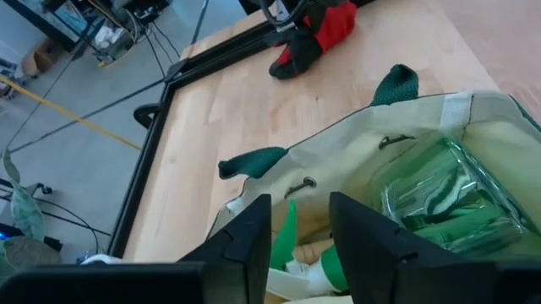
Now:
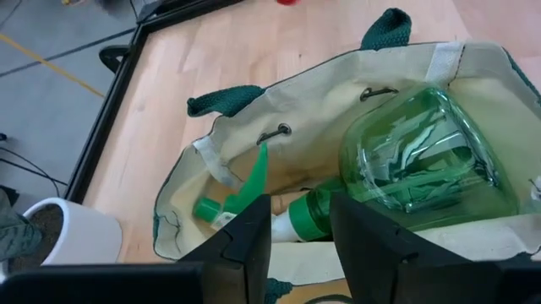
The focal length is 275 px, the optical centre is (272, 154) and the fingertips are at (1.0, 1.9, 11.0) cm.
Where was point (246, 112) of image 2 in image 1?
[272, 172]
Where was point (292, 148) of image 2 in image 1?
[318, 197]
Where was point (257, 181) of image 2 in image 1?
[288, 235]
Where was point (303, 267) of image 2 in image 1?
out of view
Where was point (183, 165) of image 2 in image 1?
[219, 224]
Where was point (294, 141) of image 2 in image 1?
[320, 191]
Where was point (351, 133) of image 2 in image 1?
[374, 182]
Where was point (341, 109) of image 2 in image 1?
[362, 158]
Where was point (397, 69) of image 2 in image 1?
[411, 120]
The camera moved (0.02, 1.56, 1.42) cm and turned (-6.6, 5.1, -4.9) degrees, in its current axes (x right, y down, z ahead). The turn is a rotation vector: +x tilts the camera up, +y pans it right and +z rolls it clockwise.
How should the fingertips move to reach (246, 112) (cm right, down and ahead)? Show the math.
Same point in image 1: (272, 172)
Lens distortion: small
With the camera's turn undone = (272, 172) rotated by (6.6, -5.1, 4.9) degrees = (247, 139)
Disparity in y = 139 - 112 = 27 px
Pixels from centre = 139 - 154 = -15 px
Depth = (focal length × move down - pixels from centre × move ahead) / disparity = (275 × 1.56 - (-15) × 1.42) / 27 = (429 - (-21.3)) / 27 = 450.3 / 27 = 16.7 cm
Right of the camera = (x - centre x) × depth / focal length = (246 - 272) × 16.7 / 275 = -1.6 cm
Down from the camera = (y - centre y) × depth / focal length = (112 - 154) × 16.7 / 275 = -2.6 cm
From the fingertips = (right, down, depth) - fingertips = (-1.6, -2.6, 16.7) - (1.0, 1.9, 11.0) = (-2.6, -4.5, 5.7) cm
Would the fingertips close on that exact spot? no
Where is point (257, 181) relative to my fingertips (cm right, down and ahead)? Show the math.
Same point in image 1: (288, 235)
Lens distortion: small
With the camera's turn undone = (288, 235) rotated by (6.6, -5.1, 4.9) degrees = (258, 202)
Disparity in y = 202 - 181 = 21 px
Pixels from centre = 202 - 154 = 48 px
Depth = (focal length × move down - pixels from centre × move ahead) / disparity = (275 × 1.56 - 48 × 1.42) / 21 = (429 - 68.16) / 21 = 360.84 / 21 = 17.2 cm
Right of the camera = (x - centre x) × depth / focal length = (257 - 272) × 17.2 / 275 = -0.9 cm
Down from the camera = (y - centre y) × depth / focal length = (181 - 154) × 17.2 / 275 = 1.7 cm
From the fingertips = (right, down, depth) - fingertips = (-0.9, 1.7, 17.2) - (1.0, 1.9, 11.0) = (-1.9, -0.2, 6.2) cm
Would the fingertips close on that exact spot? no
